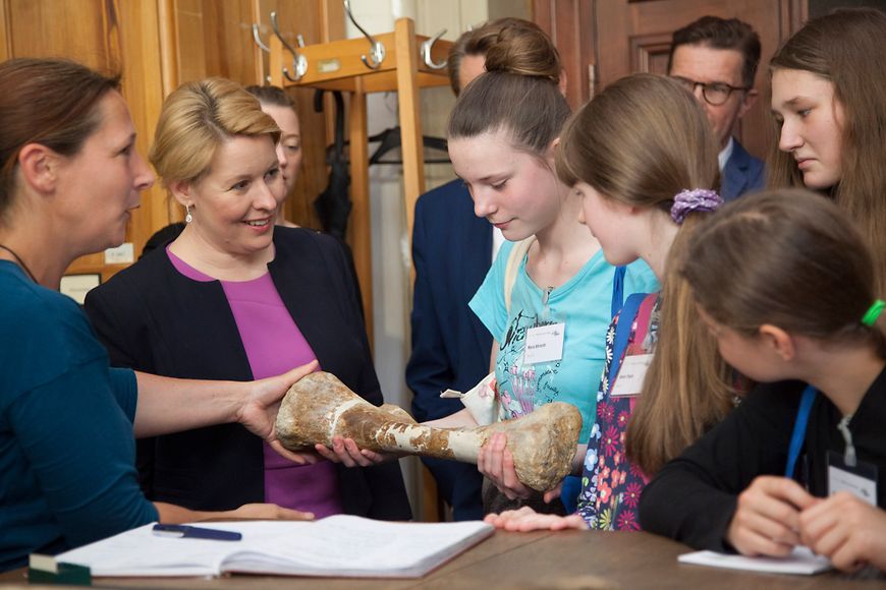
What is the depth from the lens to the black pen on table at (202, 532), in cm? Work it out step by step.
Opposite edges: (152, 528), (242, 536)
Actual size parallel to the image plane ≈ 12.1 cm
Size in pixels = √((242 − 152)² + (536 − 528)²) = 90 px
Focal length ≈ 1110 px
Distance from the camera = focal length × actual size / size in pixels = 1110 × 12.1 / 90 = 149.2 cm
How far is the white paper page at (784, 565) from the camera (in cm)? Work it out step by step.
Opposite edges: (678, 561), (827, 561)
Actual size parallel to the image plane ≈ 17.7 cm
Size in pixels = 827 − 678 = 149 px
Distance from the camera = focal length × actual size / size in pixels = 1110 × 17.7 / 149 = 131.9 cm
